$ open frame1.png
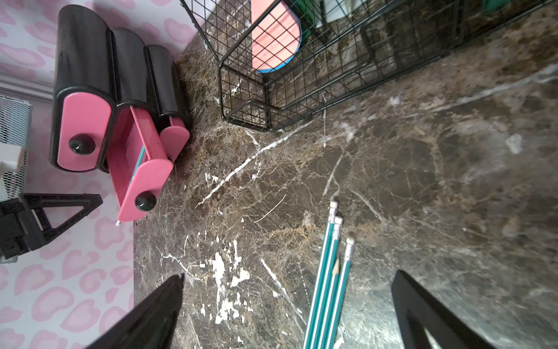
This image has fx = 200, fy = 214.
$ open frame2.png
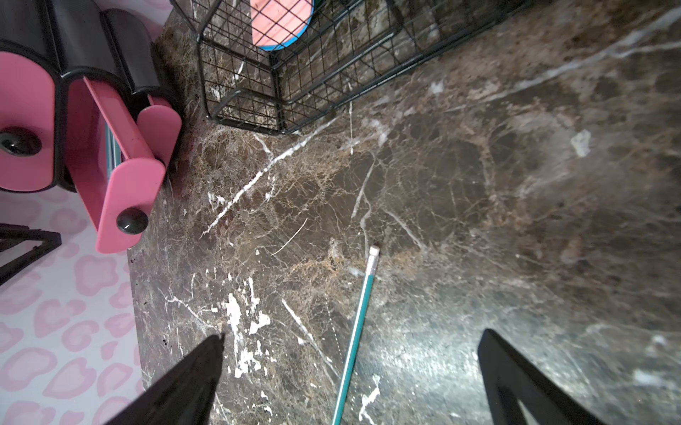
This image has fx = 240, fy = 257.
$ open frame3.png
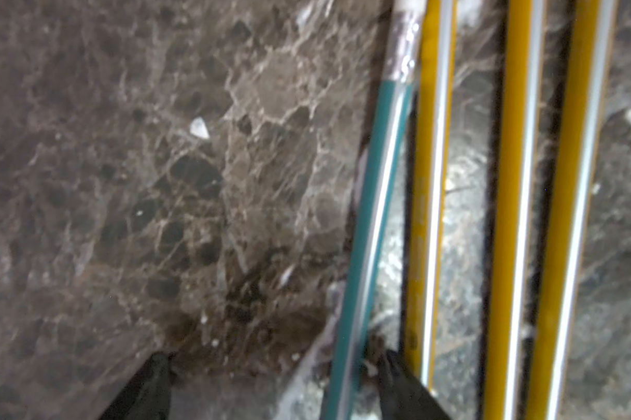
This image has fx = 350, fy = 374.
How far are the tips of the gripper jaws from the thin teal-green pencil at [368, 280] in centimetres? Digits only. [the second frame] 8.7
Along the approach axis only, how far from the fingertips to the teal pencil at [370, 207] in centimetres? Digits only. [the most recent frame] 1.3
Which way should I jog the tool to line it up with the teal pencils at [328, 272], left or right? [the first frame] right
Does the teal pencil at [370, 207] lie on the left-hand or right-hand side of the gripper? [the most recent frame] right
